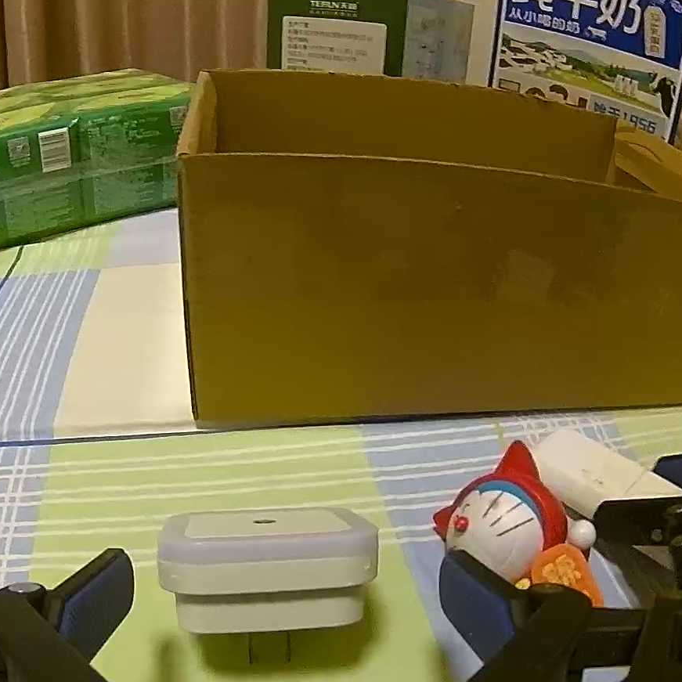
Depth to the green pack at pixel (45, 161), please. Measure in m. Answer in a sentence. Relative to the camera, the green pack at pixel (45, 161) sits at a depth of 0.378m.
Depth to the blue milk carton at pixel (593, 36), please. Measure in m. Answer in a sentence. Relative to the camera, the blue milk carton at pixel (593, 36) sits at a depth of 0.463m.
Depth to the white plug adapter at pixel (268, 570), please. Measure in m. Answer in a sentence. Relative to the camera, the white plug adapter at pixel (268, 570) sits at a depth of 0.151m.
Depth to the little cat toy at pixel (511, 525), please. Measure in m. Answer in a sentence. Relative to the camera, the little cat toy at pixel (511, 525) sits at a depth of 0.182m.
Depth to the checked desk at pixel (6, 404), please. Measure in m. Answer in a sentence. Relative to the camera, the checked desk at pixel (6, 404) sits at a depth of 0.278m.
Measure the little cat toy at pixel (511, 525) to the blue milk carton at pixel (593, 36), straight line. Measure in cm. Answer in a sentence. As the crow flies, the little cat toy at pixel (511, 525) to the blue milk carton at pixel (593, 36) is 58.2cm.
